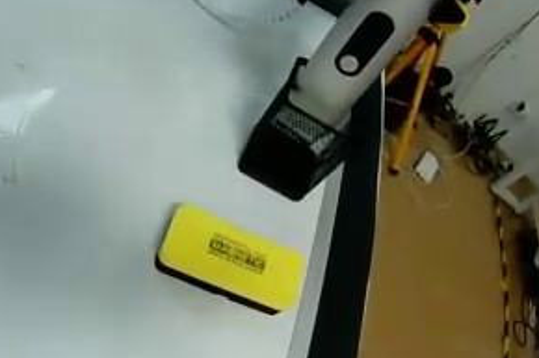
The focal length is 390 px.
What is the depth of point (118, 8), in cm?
40.1
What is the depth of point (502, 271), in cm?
191.6
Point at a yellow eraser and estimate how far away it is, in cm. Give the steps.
Location: (207, 253)
Edge pixels: (165, 233), (298, 290)
Size in pixels = sqrt((298 - 165)^2 + (290 - 233)^2) = 145 px
Real size: about 11.1 cm
Depth = focal length * real size / size in pixels = 390 * 11.1 / 145 = 29.9 cm
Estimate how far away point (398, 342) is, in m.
1.377
